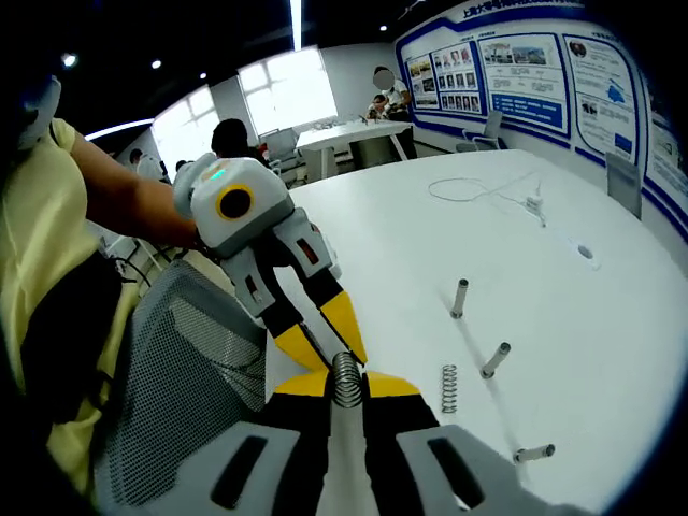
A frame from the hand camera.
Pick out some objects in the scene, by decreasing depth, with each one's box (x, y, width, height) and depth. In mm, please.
1. window: [239, 48, 99, 87]; 3242 mm
2. window: [153, 86, 66, 95]; 3142 mm
3. gray mesh chair: [261, 128, 39, 47]; 2868 mm
4. white table: [297, 120, 115, 58]; 1892 mm
5. gray mesh chair: [456, 110, 49, 43]; 1797 mm
6. metal pin: [450, 278, 19, 40]; 249 mm
7. metal pin: [481, 342, 30, 36]; 185 mm

